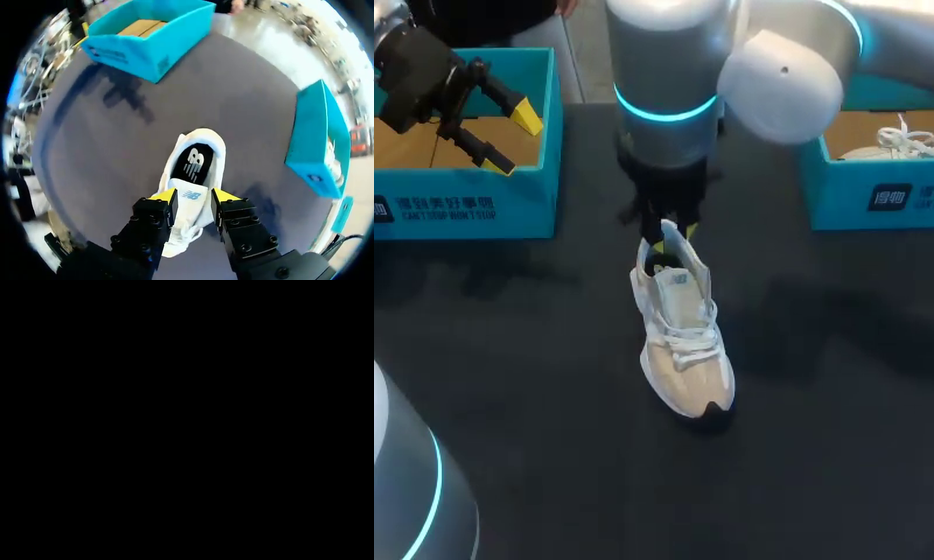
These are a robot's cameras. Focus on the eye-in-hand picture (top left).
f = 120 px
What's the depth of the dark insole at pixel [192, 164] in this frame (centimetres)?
21.8 cm
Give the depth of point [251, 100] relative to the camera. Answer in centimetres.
29.4 cm
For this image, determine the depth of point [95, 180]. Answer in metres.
0.230 m
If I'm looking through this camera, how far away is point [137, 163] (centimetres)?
24.8 cm
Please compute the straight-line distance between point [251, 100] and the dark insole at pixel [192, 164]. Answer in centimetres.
23.1 cm
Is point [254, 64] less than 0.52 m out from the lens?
yes
